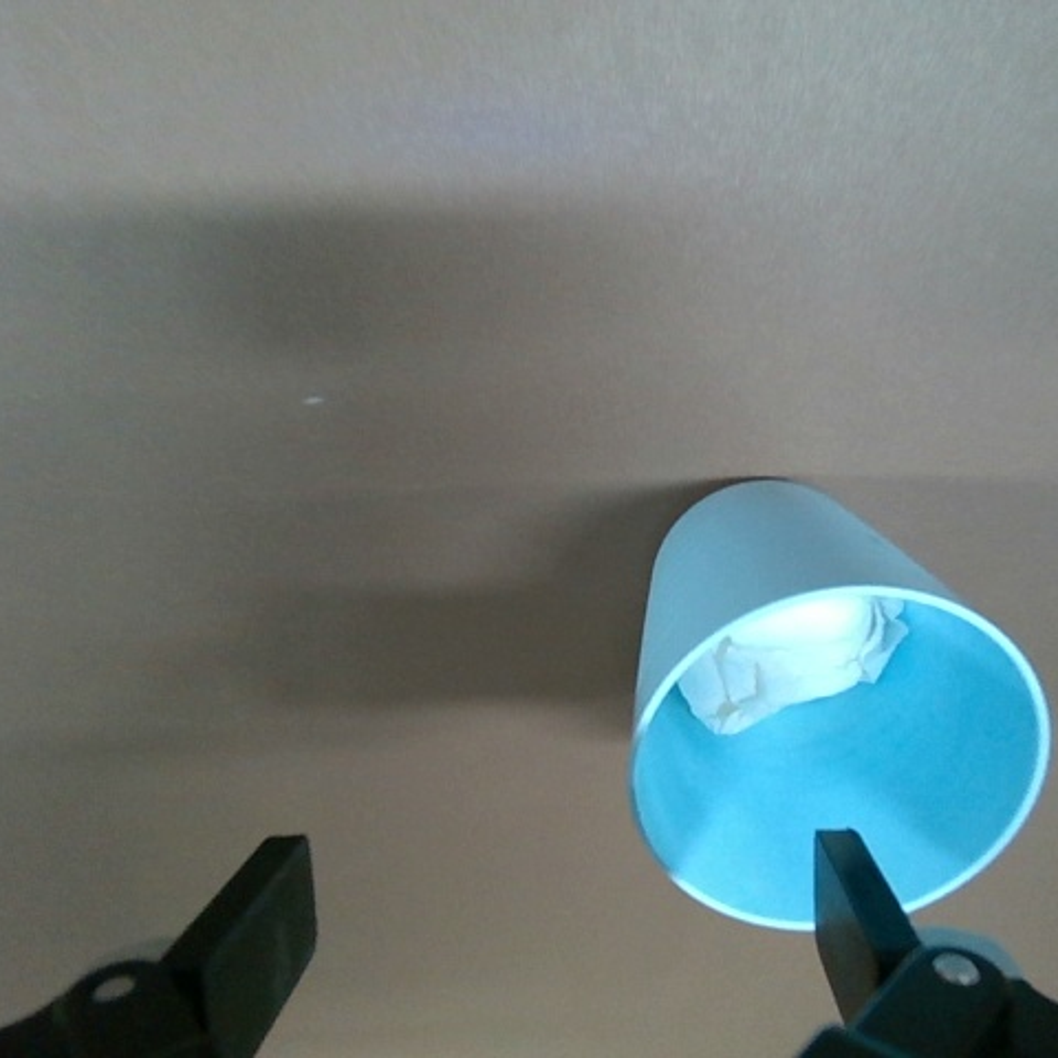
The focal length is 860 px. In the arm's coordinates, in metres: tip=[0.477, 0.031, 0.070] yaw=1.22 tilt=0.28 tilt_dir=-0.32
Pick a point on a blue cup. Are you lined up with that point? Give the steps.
Blue cup: pixel (922, 759)
Spot straight below the gripper: (576, 653)
Gap right in the picture ~ 0.075 m
Gap up in the picture ~ 0.005 m, ignoring height (the point only appears below the landing spot because of the viewpoint)
Picture right, in the arm's axes = (cos(yaw), sin(yaw)) = (cos(1.22), sin(1.22)) = (0.344, 0.939)
Picture up, in the arm's axes = (-sin(yaw), cos(yaw)) = (-0.939, 0.344)
Move = gap right * picture right + gap up * picture up = 0.075 * (0.344, 0.939) + 0.005 * (-0.939, 0.344) = (0.021, 0.072) m
Goal = tip + move = (0.477, 0.031) + (0.021, 0.072) = (0.498, 0.103) m
Distance to move = sqrt(0.021**2 + 0.072**2) = 0.075 m
Lined up (within 0.02 m)? 0.075 >= 0.02, so no
